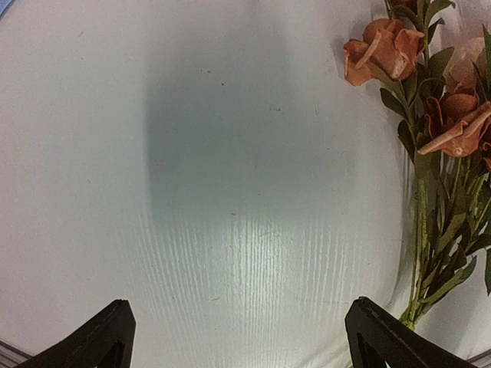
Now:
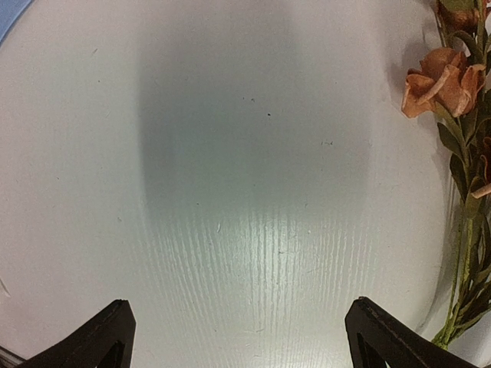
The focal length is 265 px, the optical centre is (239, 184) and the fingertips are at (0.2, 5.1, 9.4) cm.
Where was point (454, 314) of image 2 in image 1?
[417, 287]
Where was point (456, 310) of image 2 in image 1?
[418, 282]
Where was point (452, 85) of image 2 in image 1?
[386, 48]
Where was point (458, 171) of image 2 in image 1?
[404, 132]
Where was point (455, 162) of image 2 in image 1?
[402, 126]
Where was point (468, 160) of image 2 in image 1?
[412, 120]
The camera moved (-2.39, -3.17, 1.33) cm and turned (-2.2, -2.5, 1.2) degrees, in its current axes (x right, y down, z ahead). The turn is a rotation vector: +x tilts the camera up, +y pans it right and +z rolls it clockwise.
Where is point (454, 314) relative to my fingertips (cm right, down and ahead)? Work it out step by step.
In image 1: (417, 287)
Lens distortion: too large to triangulate
Depth ≈ 14.5 cm
Right of the camera ≈ 17.2 cm
Down from the camera ≈ 10.4 cm
Offset = (right, down, depth) − fingertips = (17.2, 10.4, 14.5) − (0.2, 5.1, 9.4) = (17.0, 5.3, 5.1) cm
Between the fingers? no
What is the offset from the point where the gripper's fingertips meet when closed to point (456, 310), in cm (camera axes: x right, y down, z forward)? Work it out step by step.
In image 1: (418, 282)
Lens distortion: too large to triangulate
Depth ≈ 14.5 cm
Right of the camera ≈ 17.3 cm
Down from the camera ≈ 10.0 cm
Offset = (right, down, depth) − fingertips = (17.3, 10.0, 14.5) − (0.2, 5.1, 9.4) = (17.1, 4.9, 5.1) cm
Between the fingers? no
